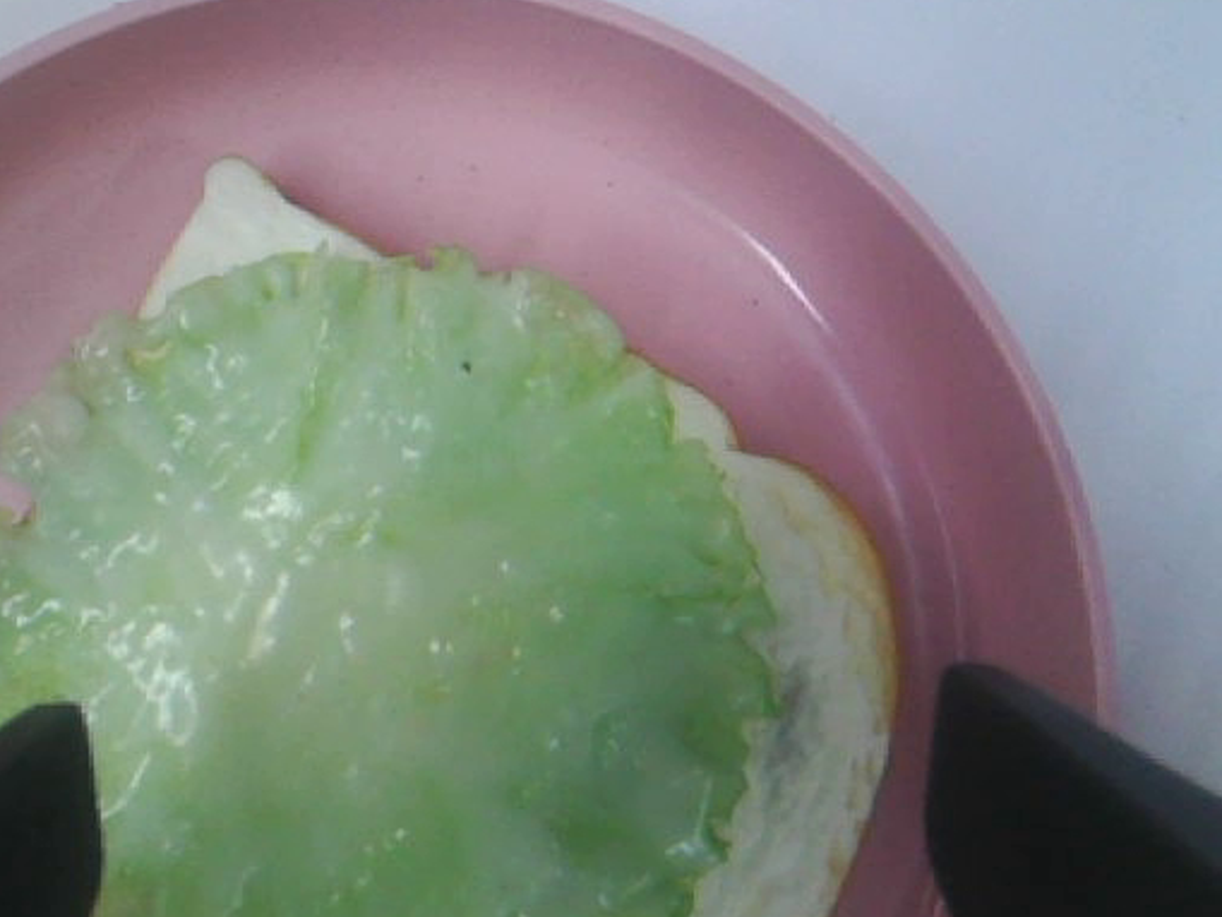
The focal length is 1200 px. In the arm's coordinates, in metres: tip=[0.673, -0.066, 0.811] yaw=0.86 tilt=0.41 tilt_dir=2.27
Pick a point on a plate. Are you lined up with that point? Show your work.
Plate: at (526, 123)
Where the gripper would land: (461, 693)
Gap right in the picture ≈ 0.012 m
Gap up in the picture ≈ 0.091 m
Picture right, in the arm's axes = (cos(yaw), sin(yaw)) = (cos(0.86), sin(0.86)) = (0.652, 0.758)
Picture up, in the arm's axes = (-sin(yaw), cos(yaw)) = (-0.758, 0.652)
Move = gap right × picture right + gap up × picture up = 0.012 × (0.652, 0.758) + 0.091 × (-0.758, 0.652) = (-0.061, 0.068) m
Goal = tip + move = (0.673, -0.066) + (-0.061, 0.068) = (0.612, 0.002) m
Distance to move = √((-0.061)² + 0.068²) = 0.091 m
Lined up (within 0.02 m)? 0.091 ≥ 0.02, so no
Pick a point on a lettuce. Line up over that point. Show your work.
Lettuce: at (382, 579)
Where the gripper would land: (461, 693)
Gap right in the picture ≈ -0.011 m
Gap up in the picture ≈ 0.016 m
Picture right, in the arm's axes = (cos(yaw), sin(yaw)) = (cos(0.86), sin(0.86)) = (0.652, 0.758)
Picture up, in the arm's axes = (-sin(yaw), cos(yaw)) = (-0.758, 0.652)
Move = gap right × picture right + gap up × picture up = -0.011 × (0.652, 0.758) + 0.016 × (-0.758, 0.652) = (-0.019, 0.002) m
Goal = tip + move = (0.673, -0.066) + (-0.019, 0.002) = (0.654, -0.064) m
Distance to move = √((-0.019)² + 0.002²) = 0.019 m
Lined up before the move (within 0.02 m)? 0.019 < 0.02, so yes
